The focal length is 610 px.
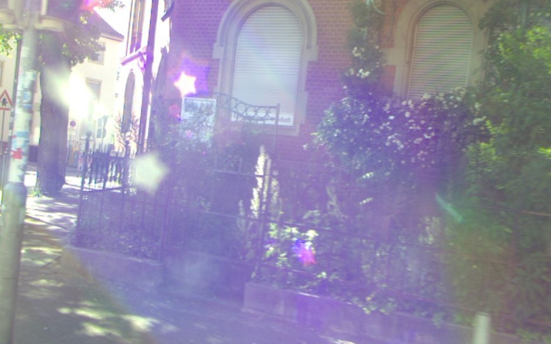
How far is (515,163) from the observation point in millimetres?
5578

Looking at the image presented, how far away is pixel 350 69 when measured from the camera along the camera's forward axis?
9526mm

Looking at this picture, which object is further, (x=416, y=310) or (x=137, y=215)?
(x=137, y=215)

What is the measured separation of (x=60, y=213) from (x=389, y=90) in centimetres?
686

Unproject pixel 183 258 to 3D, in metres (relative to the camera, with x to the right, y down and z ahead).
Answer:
(-0.94, 0.84, 6.12)

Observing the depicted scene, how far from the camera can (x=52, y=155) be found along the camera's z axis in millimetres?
15484

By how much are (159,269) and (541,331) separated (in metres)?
3.45

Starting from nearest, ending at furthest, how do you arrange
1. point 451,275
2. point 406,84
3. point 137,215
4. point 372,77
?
point 451,275, point 137,215, point 372,77, point 406,84

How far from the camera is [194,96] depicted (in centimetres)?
1054

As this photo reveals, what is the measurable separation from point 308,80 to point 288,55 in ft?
2.69

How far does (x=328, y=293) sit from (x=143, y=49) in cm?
1969

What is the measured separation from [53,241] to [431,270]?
17.3ft

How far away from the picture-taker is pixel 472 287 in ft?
17.8

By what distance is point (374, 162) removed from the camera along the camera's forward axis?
29.8 feet

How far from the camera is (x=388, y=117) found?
9275mm

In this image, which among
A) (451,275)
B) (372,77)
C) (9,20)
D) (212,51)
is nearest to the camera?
(9,20)

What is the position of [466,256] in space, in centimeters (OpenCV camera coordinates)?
(157, 68, 529)

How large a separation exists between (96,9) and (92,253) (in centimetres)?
336

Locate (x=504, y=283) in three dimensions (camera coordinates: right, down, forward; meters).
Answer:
(1.86, 0.89, 5.24)

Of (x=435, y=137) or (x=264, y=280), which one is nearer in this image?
(x=264, y=280)

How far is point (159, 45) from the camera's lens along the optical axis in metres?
22.2

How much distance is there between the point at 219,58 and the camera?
1241cm

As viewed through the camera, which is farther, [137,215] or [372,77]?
[372,77]
